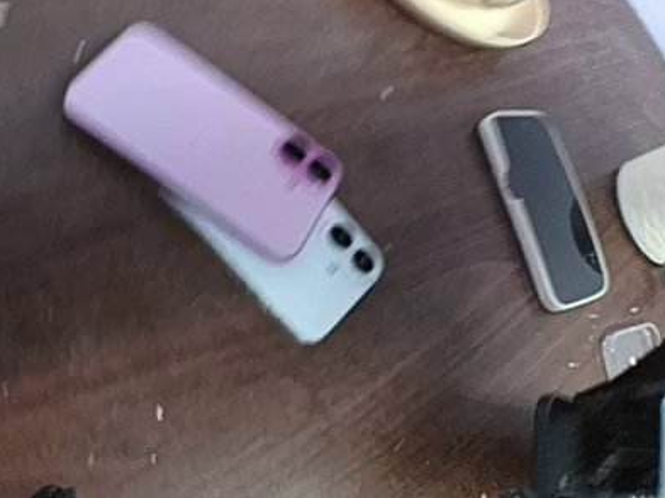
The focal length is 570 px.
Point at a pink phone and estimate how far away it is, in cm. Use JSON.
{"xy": [158, 104], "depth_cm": 29.0}
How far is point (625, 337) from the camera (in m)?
0.392
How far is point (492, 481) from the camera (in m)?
0.304
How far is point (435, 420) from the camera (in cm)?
30.4
